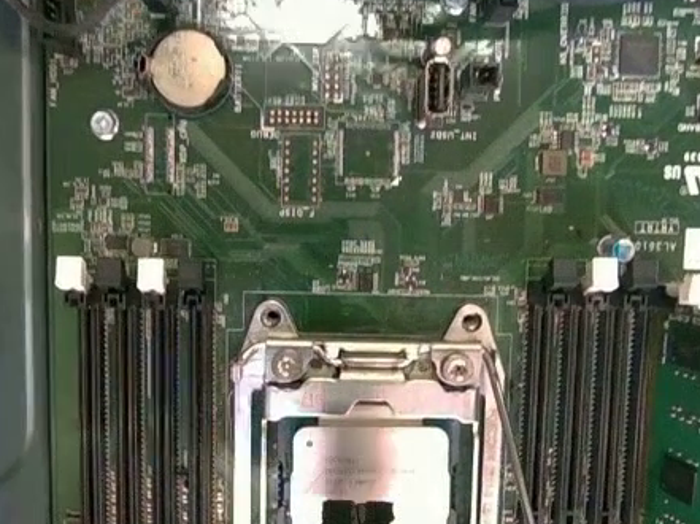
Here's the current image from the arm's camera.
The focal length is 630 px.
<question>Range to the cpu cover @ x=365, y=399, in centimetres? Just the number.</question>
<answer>17.0</answer>
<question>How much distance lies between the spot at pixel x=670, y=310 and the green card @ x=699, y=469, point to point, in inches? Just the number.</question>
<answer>1.6</answer>
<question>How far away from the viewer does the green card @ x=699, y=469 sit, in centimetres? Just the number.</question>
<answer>15.8</answer>
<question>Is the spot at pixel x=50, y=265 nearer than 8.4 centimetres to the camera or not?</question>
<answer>No</answer>
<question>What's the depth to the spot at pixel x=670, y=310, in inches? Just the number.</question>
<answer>6.6</answer>
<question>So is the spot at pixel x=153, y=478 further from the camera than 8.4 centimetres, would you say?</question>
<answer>Yes</answer>
